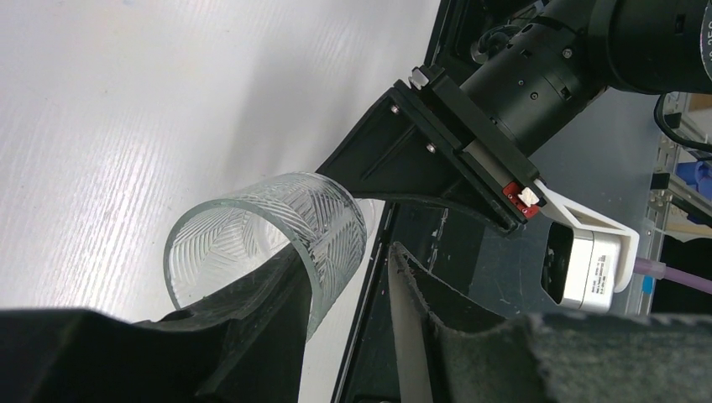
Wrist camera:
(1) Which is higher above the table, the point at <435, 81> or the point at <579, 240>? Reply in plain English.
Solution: The one that's higher is the point at <579, 240>.
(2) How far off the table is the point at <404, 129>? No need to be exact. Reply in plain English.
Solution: Relative to the table, the height of the point at <404, 129> is 179 mm.
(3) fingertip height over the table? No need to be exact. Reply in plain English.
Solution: The tool tip's height over the table is 214 mm.
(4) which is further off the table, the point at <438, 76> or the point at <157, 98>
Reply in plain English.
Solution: Of the point at <438, 76> and the point at <157, 98>, the point at <438, 76> is higher.
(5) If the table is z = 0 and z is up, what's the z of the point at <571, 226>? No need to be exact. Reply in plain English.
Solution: Relative to the table, the height of the point at <571, 226> is 232 mm.
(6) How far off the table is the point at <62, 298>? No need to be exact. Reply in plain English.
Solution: Relative to the table, the height of the point at <62, 298> is 0 mm.
